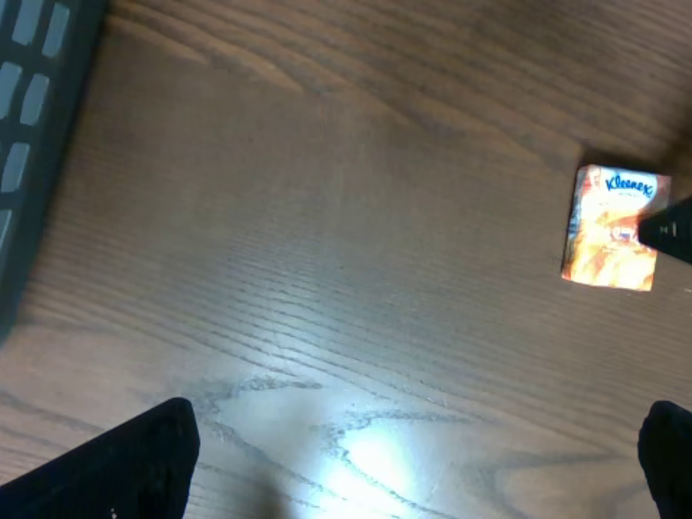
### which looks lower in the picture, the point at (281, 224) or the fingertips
The fingertips.

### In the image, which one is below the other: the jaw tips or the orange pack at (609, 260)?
The jaw tips.

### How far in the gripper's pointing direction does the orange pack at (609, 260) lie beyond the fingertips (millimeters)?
Roughly 198 millimeters.

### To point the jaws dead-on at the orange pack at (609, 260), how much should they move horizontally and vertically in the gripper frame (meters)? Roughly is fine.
0.12 meters to the right, 0.06 meters down.

